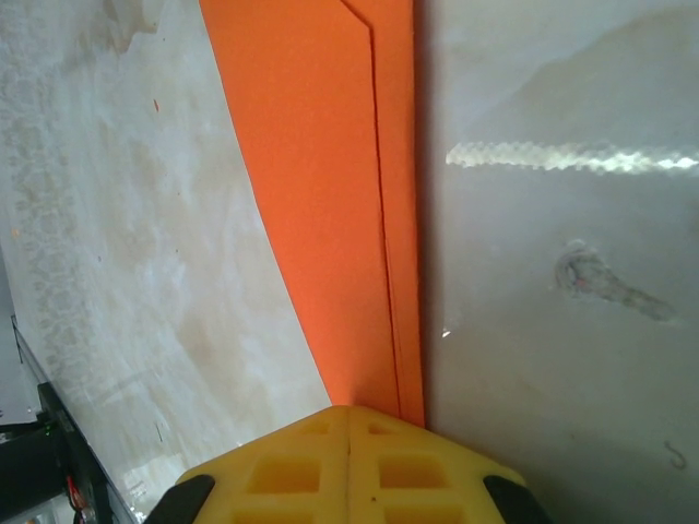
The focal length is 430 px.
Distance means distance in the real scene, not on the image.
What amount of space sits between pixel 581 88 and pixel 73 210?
10.26 inches

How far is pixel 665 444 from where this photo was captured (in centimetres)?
5.4

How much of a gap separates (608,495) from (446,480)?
22 mm

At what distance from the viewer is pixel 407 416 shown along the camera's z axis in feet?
0.270

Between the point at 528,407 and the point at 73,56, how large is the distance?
225 millimetres

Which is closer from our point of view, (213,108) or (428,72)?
(428,72)

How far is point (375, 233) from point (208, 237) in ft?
0.228

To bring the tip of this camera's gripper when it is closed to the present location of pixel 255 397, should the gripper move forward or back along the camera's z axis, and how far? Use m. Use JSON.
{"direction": "forward", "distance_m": 0.034}

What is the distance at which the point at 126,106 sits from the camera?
0.513 ft

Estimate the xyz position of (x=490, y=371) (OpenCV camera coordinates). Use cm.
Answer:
(2.3, 1.7, 6.9)

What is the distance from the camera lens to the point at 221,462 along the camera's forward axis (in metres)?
0.067

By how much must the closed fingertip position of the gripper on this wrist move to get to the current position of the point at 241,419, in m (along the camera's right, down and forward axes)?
(-0.035, 0.013, 0.043)

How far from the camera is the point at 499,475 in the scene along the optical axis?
0.063 metres

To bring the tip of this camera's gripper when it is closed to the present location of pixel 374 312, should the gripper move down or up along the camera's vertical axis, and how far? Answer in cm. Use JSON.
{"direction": "up", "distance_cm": 2.6}

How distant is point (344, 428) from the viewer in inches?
3.12

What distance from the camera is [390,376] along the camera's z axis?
0.083 m

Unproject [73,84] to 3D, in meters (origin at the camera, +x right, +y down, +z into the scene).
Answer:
(-0.127, -0.084, 0.195)

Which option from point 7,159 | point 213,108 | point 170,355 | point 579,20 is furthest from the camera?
point 7,159

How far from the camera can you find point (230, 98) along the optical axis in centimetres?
10.3

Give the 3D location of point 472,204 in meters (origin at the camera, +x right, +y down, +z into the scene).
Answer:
(0.019, -0.010, 0.066)

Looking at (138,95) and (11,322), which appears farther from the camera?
(11,322)

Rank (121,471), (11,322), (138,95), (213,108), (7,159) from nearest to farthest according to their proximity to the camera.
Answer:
(213,108), (138,95), (121,471), (7,159), (11,322)

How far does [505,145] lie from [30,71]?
0.298m

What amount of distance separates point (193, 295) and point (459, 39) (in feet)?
0.377

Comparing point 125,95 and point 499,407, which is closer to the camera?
point 499,407

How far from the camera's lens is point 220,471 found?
0.212 feet

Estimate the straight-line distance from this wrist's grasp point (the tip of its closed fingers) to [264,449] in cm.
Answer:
2.7
